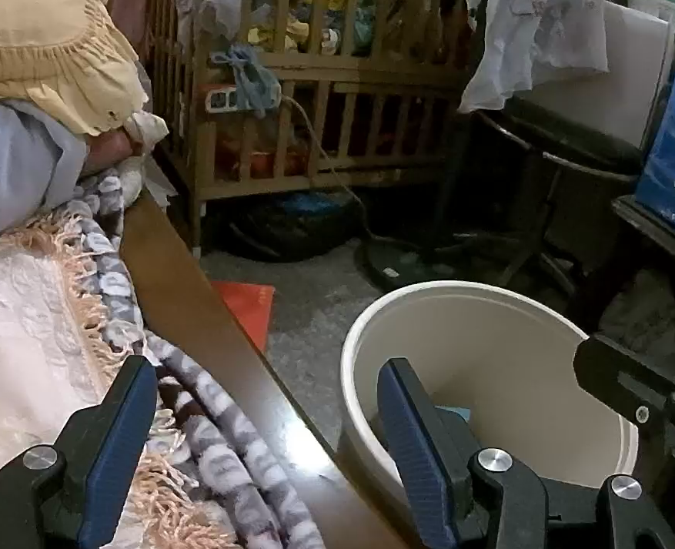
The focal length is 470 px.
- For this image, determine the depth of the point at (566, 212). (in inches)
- 51.8 inches
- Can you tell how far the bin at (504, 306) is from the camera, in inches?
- 18.1 inches
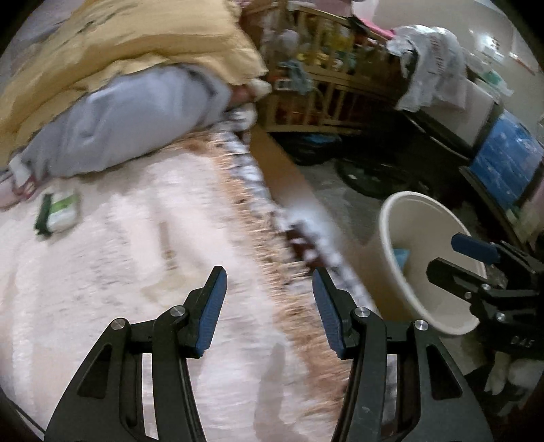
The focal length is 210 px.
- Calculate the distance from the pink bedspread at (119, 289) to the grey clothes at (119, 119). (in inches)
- 8.1 inches
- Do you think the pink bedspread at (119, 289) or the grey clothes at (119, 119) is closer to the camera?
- the pink bedspread
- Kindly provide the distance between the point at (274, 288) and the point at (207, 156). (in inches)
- 7.6 inches
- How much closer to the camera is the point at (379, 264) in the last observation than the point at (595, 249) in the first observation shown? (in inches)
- 41.5 inches
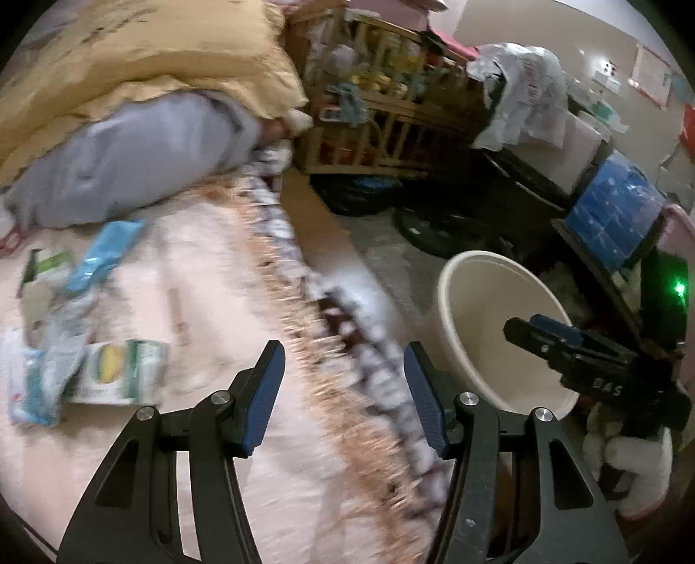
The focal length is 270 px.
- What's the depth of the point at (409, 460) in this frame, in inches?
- 5.8 inches
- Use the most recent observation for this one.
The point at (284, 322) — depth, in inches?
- 8.2 inches
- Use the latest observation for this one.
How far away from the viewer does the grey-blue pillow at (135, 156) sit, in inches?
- 7.5 inches
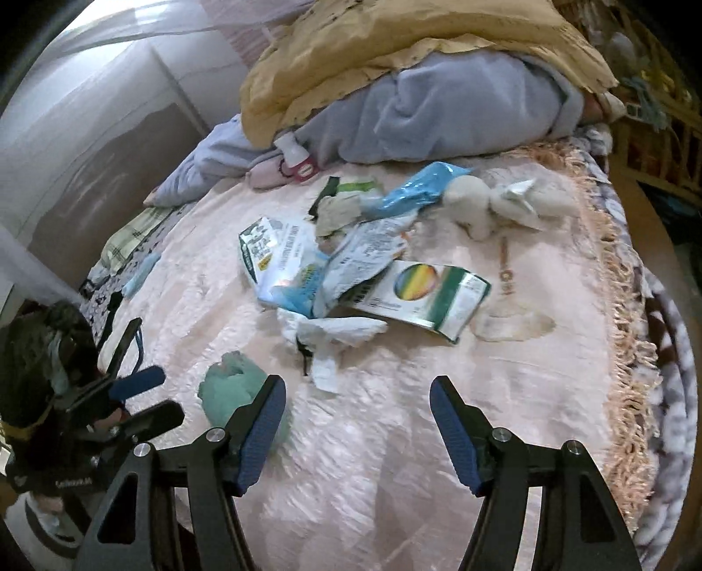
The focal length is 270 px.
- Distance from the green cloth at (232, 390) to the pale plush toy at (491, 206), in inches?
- 9.5 inches
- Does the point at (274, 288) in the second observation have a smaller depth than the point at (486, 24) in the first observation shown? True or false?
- true
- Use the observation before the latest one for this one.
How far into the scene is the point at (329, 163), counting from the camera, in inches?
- 36.8 inches
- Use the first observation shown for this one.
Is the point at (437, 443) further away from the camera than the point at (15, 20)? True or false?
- false
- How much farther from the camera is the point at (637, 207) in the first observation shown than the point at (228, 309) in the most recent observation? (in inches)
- 19.6 inches
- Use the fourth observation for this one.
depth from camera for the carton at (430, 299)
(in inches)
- 6.7 inches
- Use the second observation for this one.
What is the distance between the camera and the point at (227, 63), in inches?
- 9.8 inches
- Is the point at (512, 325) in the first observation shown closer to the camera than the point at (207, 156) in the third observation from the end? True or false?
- false
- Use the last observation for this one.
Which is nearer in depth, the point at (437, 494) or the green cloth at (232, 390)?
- the point at (437, 494)
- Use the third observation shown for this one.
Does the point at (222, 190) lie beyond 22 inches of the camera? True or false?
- false
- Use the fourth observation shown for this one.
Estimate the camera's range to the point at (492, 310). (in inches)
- 6.7 inches
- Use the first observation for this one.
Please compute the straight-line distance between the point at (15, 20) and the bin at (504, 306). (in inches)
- 21.9 inches
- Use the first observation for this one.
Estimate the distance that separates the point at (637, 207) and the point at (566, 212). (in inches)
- 19.6 inches
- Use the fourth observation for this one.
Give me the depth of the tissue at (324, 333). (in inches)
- 7.5 inches
